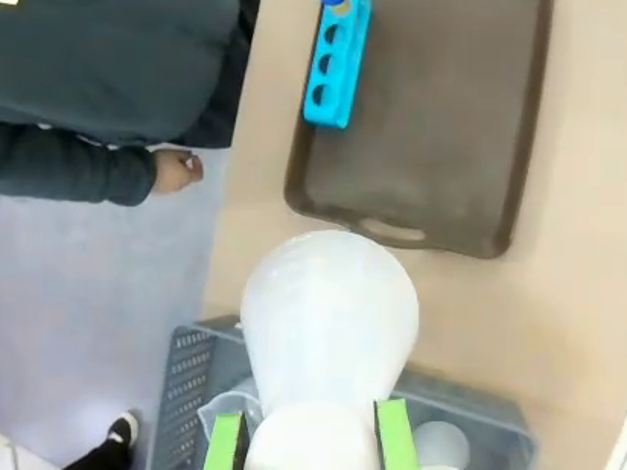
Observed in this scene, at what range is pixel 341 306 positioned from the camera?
199 millimetres

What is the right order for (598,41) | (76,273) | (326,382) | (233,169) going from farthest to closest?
(76,273) > (233,169) > (598,41) > (326,382)

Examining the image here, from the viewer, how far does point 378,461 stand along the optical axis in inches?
5.06

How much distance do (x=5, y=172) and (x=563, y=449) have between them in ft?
2.593

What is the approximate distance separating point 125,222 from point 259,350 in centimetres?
179.5

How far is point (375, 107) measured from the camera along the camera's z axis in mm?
685

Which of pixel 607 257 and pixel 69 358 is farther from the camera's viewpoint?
pixel 69 358

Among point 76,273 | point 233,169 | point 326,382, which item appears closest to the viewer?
point 326,382

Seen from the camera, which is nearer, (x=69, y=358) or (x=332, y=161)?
(x=332, y=161)

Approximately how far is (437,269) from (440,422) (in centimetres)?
19.7

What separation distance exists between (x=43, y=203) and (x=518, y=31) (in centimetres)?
188.4

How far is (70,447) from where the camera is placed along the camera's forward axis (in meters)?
2.010

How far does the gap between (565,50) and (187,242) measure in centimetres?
141.3

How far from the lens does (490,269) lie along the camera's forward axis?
0.658 meters

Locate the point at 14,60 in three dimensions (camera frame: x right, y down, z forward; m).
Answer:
(-0.305, -0.190, 0.498)

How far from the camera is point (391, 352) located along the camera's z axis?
192 mm

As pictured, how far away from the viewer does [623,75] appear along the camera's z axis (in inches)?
23.58

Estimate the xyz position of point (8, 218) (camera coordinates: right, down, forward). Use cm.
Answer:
(-125.3, -9.2, 204.5)

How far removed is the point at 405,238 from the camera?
2.234 feet

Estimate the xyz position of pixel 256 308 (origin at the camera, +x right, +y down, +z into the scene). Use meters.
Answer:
(-0.022, 0.029, 0.216)

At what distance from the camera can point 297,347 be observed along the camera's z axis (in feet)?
0.579

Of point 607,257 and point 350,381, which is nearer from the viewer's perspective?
point 350,381

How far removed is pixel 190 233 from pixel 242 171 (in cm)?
109.9
